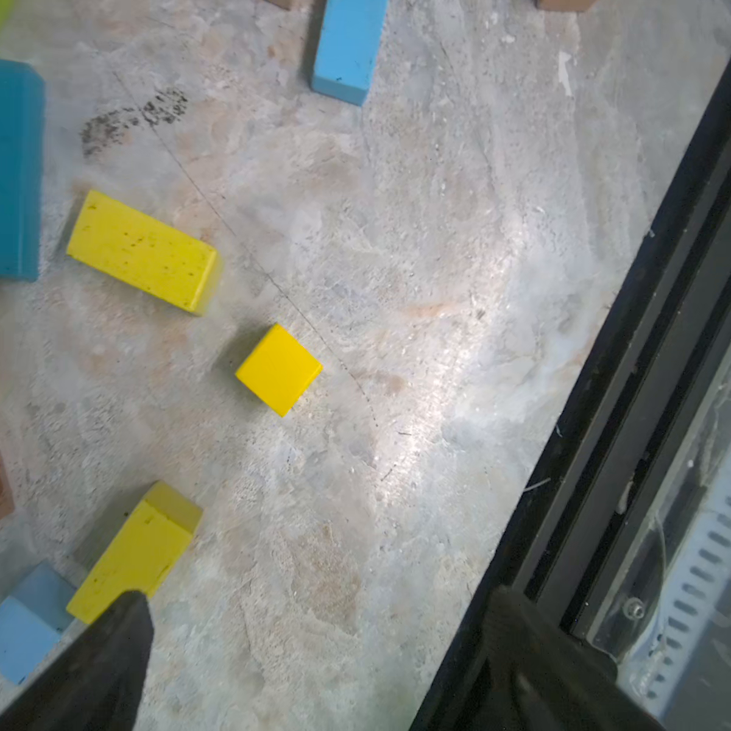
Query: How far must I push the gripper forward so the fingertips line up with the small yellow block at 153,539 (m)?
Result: About 0.071 metres, forward only.
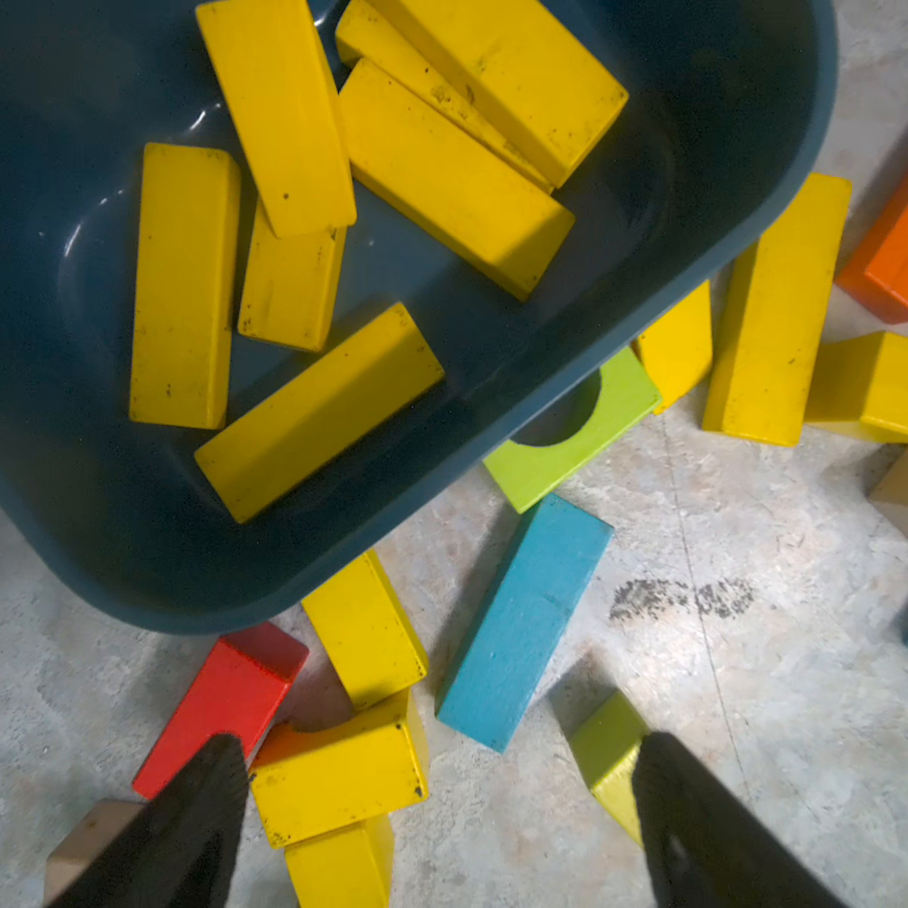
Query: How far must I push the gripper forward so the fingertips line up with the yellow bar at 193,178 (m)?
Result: About 0.133 metres, forward only.
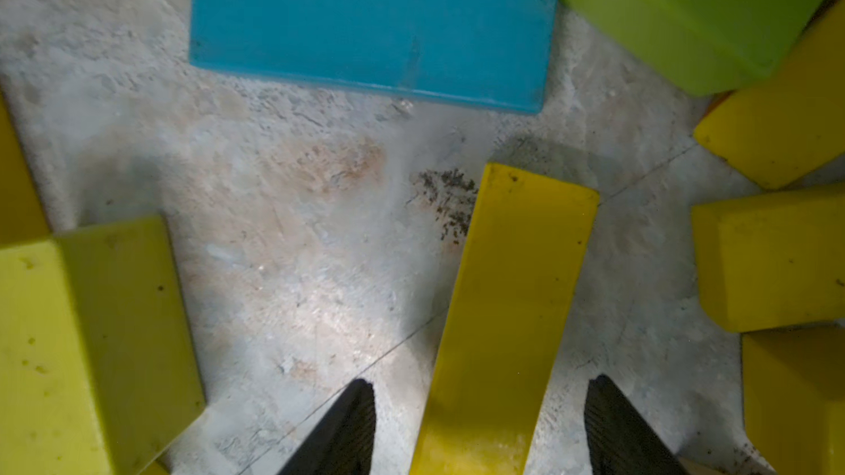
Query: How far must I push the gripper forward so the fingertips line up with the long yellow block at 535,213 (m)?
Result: About 0.018 metres, forward only.
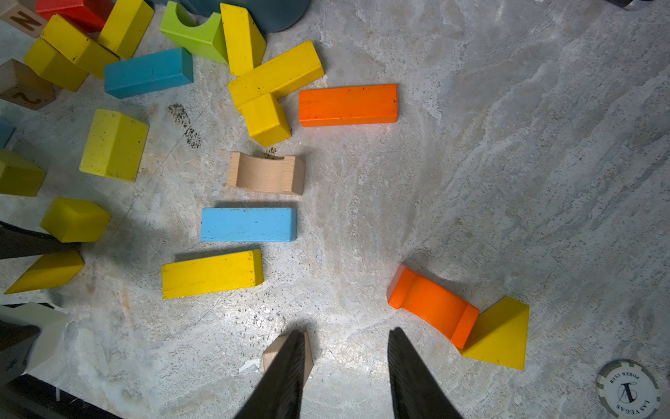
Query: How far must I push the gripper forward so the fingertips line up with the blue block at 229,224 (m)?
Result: About 0.122 metres, forward only.
